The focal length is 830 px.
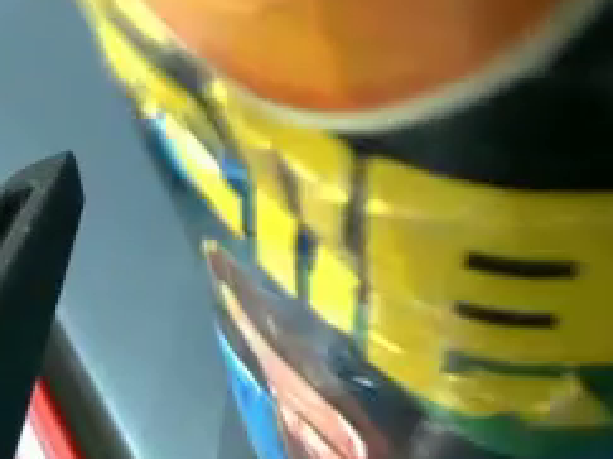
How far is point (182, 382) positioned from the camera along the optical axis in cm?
18.8

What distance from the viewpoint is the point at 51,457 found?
0.607ft

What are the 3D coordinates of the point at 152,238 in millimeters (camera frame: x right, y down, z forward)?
(-37, 2, 205)

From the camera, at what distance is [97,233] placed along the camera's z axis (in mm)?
207

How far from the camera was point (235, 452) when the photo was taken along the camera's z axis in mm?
180

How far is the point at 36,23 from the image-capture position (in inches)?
9.59

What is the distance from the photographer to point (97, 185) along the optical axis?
21.4cm

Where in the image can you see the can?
(478,261)

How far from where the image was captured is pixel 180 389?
0.613 ft

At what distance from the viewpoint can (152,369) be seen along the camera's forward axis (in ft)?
0.621

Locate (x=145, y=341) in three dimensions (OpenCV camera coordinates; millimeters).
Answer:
(-37, 26, 193)
